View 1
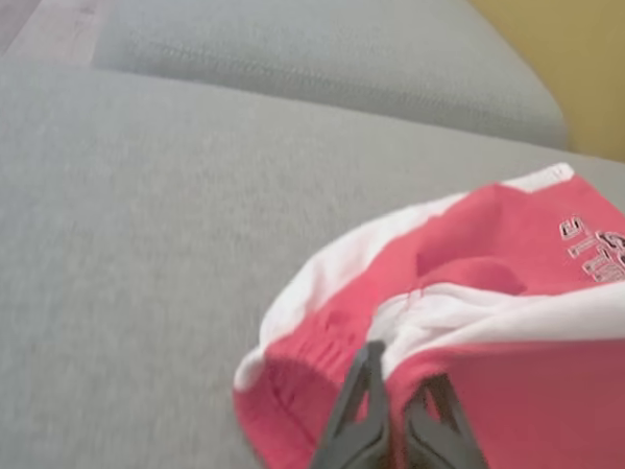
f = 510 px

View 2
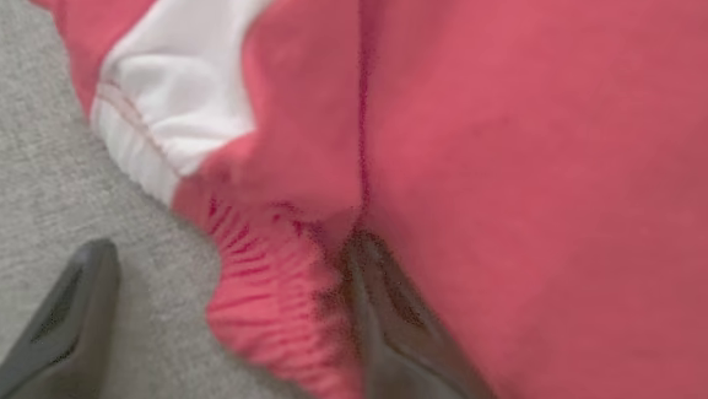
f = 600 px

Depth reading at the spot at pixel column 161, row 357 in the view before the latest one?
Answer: 195 millimeters
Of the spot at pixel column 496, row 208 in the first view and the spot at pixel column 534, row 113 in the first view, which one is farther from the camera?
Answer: the spot at pixel column 534, row 113 in the first view
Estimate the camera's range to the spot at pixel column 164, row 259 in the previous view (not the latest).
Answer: 234 millimeters
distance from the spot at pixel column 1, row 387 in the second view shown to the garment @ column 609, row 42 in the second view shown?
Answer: 88 millimeters
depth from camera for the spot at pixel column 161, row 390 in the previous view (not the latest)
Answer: 185 millimeters
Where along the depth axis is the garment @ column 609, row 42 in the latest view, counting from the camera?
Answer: 84 millimeters
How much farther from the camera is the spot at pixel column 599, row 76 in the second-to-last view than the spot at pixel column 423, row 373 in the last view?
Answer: 590 millimeters
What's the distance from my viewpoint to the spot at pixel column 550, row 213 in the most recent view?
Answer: 85 millimeters
